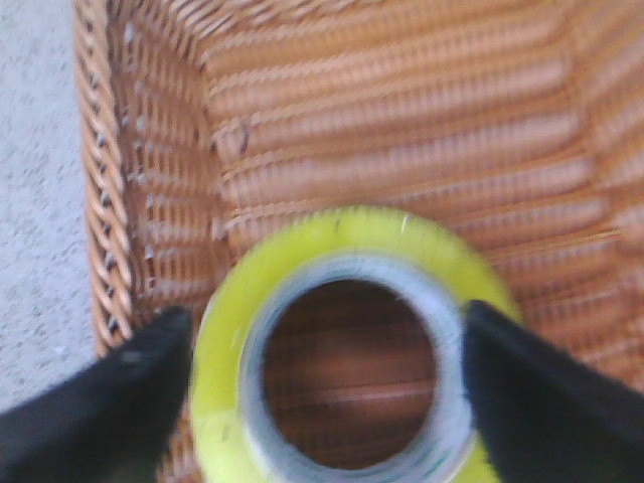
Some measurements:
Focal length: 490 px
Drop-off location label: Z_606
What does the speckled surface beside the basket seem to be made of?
Speckled stone or a stone-like laminate

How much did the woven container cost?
I can't tell its price from the photo.

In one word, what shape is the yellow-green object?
Ring

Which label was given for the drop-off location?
The drop-off location label is Z_606.

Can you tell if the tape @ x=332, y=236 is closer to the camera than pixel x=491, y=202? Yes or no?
Yes

